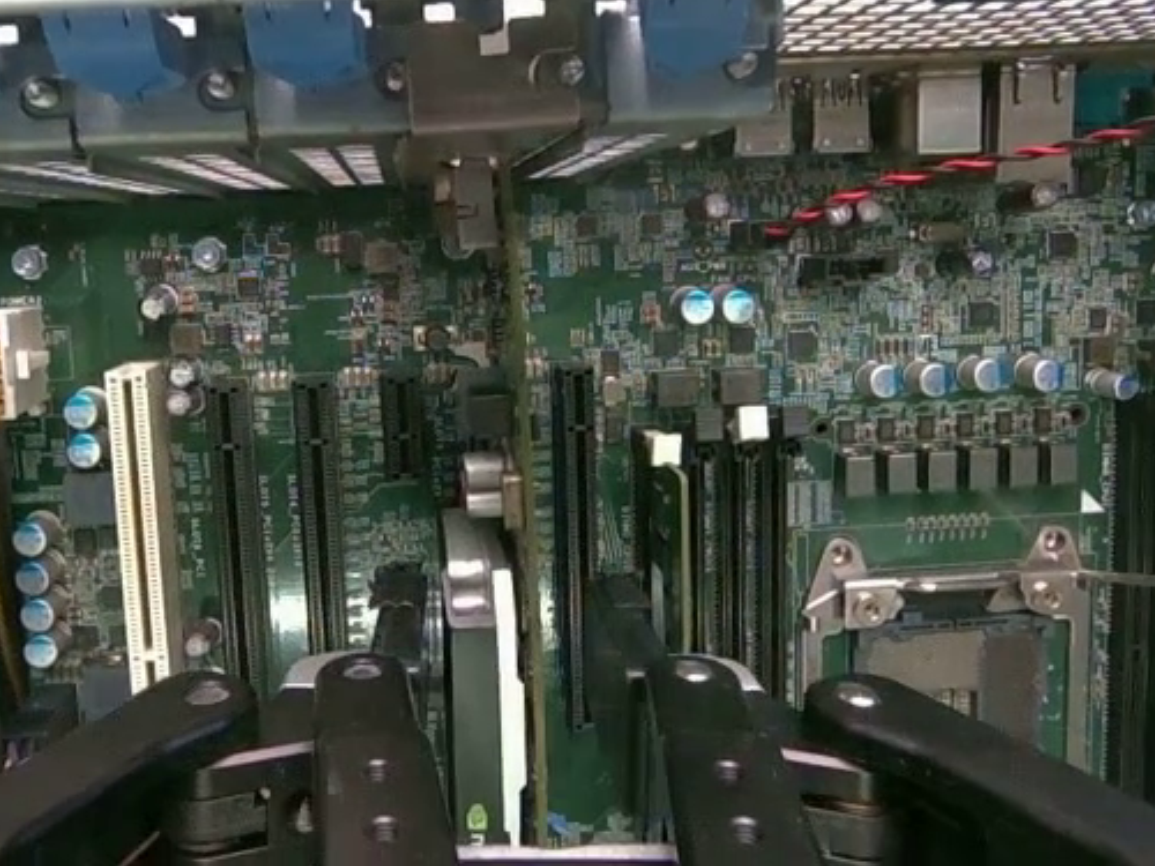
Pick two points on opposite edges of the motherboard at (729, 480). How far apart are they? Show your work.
Physical size ≈ 27.5 cm
Opposite edges: (20, 557), (1129, 437)
Size in pixels = √((1129 − 20)² + (557 − 437)²) = 1115 px
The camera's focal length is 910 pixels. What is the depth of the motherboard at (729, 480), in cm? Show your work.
Distance = focal length × physical size / size in pixels = 910 × 27.5 / 1115 = 22.4 cm
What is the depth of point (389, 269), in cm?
21.6
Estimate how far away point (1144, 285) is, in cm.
22.6
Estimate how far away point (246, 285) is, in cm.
21.5
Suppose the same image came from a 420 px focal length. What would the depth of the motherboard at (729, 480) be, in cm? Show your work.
Distance = focal length × physical size / size in pixels = 420 × 27.5 / 1115 = 10.4 cm
